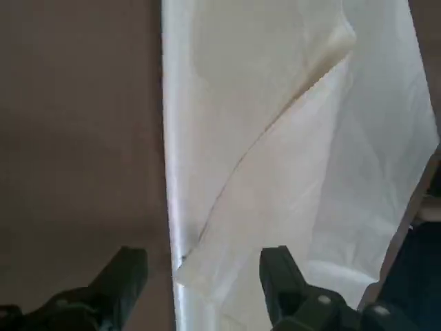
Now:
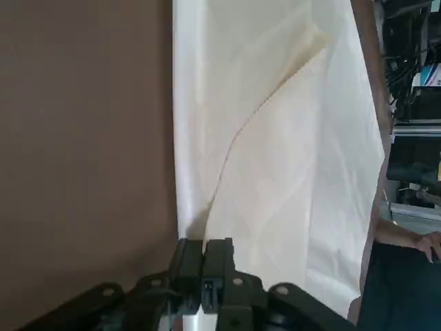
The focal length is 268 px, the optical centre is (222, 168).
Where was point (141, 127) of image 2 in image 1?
[132, 168]
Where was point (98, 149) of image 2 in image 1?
[94, 192]
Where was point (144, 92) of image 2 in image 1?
[134, 138]
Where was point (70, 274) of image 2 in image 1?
[78, 279]
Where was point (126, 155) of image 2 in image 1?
[119, 192]
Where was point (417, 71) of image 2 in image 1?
out of view
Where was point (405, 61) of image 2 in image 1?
out of view
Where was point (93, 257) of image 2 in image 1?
[95, 267]
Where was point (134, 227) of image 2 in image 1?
[129, 243]
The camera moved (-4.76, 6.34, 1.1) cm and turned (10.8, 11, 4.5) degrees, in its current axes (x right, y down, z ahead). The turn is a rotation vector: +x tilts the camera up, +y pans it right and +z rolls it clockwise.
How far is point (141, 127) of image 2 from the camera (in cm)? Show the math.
Same point in image 1: (132, 168)
Lens distortion: small
Without the rotation = (132, 168) rotated by (-10.8, -11, -4.5) degrees = (70, 232)
Shift in y = 232 - 127 = 105 px
Pixels from centre = 232 - 168 = 64 px
Depth = (focal length * move down - pixels from centre * move ahead) / shift = (268 * 6.34 - 64 * 1.1) / 105 = (1699.12 - 70.4) / 105 = 1628.72 / 105 = 15.5 cm
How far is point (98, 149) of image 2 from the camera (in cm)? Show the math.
Same point in image 1: (94, 192)
Lens distortion: small
Without the rotation = (94, 192) rotated by (-10.8, -11, -4.5) degrees = (21, 265)
Shift in y = 265 - 149 = 116 px
Pixels from centre = 265 - 168 = 97 px
Depth = (focal length * move down - pixels from centre * move ahead) / shift = (268 * 6.34 - 97 * 1.1) / 116 = (1699.12 - 106.7) / 116 = 1592.42 / 116 = 13.7 cm
